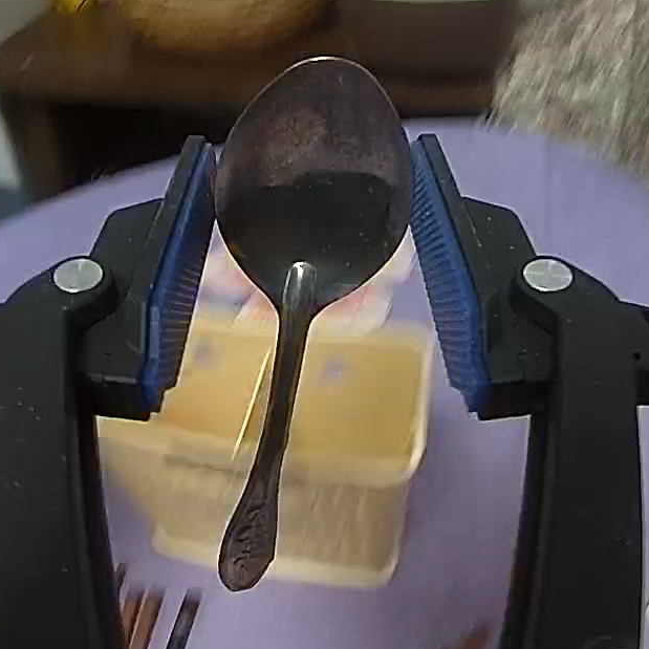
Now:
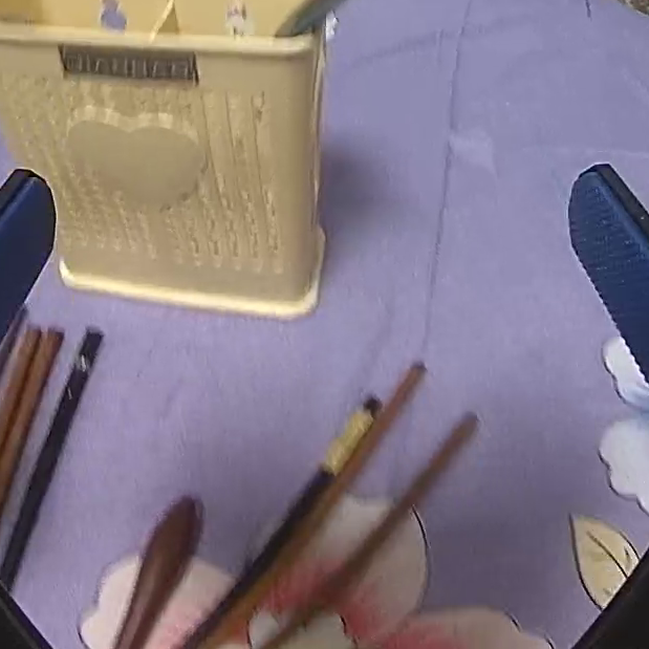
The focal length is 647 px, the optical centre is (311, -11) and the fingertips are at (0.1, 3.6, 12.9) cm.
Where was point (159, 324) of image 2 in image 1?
[250, 599]
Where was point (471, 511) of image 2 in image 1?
out of view
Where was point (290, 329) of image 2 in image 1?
[372, 597]
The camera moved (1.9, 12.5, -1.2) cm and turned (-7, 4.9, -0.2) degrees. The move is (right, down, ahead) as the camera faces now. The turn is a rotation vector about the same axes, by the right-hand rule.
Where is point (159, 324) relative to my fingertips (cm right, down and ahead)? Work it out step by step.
Same point in image 1: (250, 599)
Lens distortion: too large to triangulate
Depth ≈ 27.0 cm
Right of the camera ≈ -7.2 cm
Down from the camera ≈ 15.8 cm
Offset = (right, down, depth) - fingertips = (-7.2, 15.8, 27.0) - (0.1, 3.6, 12.9) = (-7.3, 12.2, 14.1) cm
Between the fingers? no
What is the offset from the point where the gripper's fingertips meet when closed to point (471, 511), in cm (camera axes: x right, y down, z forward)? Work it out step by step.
Same point in image 1: out of view, so can't triangulate
Depth ≈ 18.1 cm
Right of the camera ≈ 6.1 cm
Down from the camera ≈ 19.9 cm
Offset = (right, down, depth) - fingertips = (6.1, 19.9, 18.1) - (0.1, 3.6, 12.9) = (6.0, 16.3, 5.2) cm
Between the fingers? no
